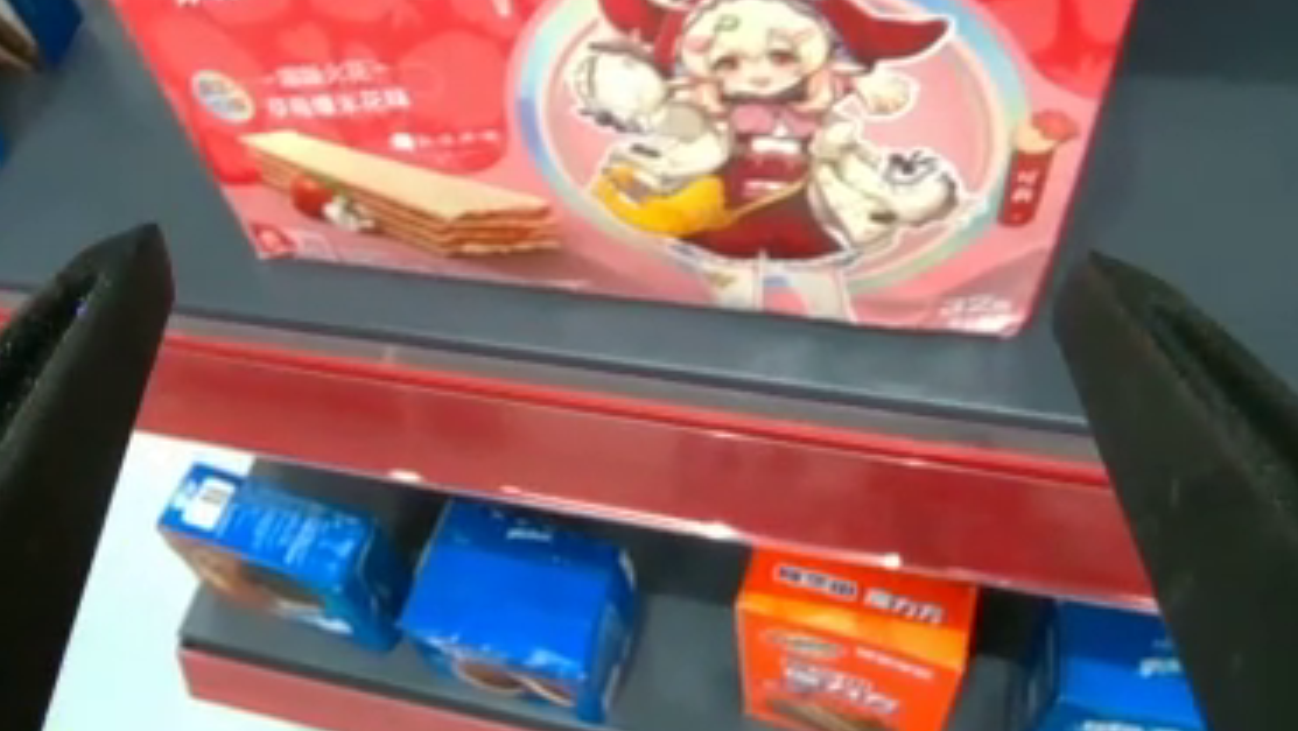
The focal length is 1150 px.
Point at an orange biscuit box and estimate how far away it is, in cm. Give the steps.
Location: (851, 631)
Endpoints: (741, 636), (960, 680)
Apparent span = sqrt((960 - 741)^2 + (680 - 636)^2) = 223 px
Real span ≈ 10.2 cm
Distance = focal length * real span / apparent span = 1150 * 10.2 / 223 = 52.6 cm
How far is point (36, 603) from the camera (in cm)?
9.7
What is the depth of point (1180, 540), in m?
0.104
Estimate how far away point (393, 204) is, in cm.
31.3
